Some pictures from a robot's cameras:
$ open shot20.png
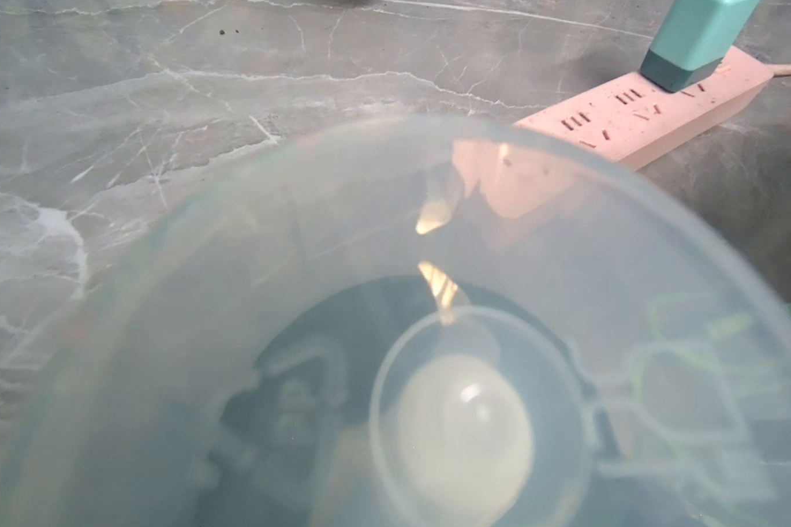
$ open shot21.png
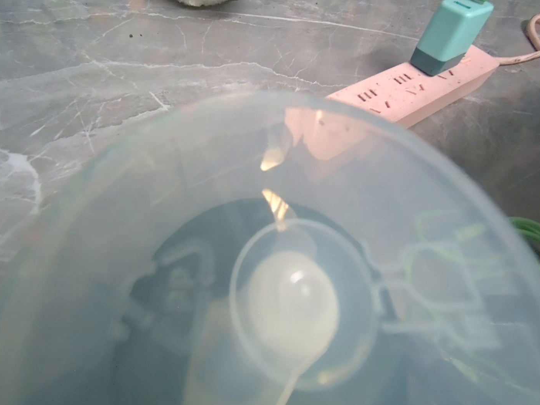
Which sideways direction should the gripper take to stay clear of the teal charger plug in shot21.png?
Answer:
Left.
